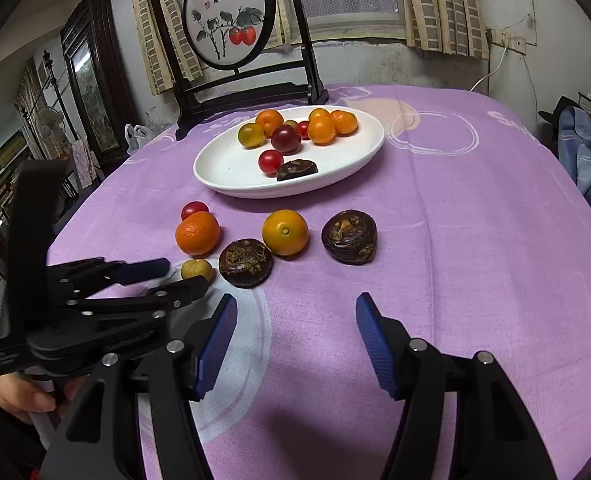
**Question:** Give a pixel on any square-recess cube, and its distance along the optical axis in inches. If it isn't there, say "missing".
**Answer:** missing

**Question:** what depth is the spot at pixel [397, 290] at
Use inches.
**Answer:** It's roughly 6.3 inches from the lens.

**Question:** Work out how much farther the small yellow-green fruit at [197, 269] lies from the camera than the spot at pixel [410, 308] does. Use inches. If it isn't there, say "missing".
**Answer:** Roughly 1.5 inches.

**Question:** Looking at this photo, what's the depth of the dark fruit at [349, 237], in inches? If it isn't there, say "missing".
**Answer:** That's 7.0 inches.

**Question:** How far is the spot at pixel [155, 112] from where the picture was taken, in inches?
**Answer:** 49.9 inches, roughly.

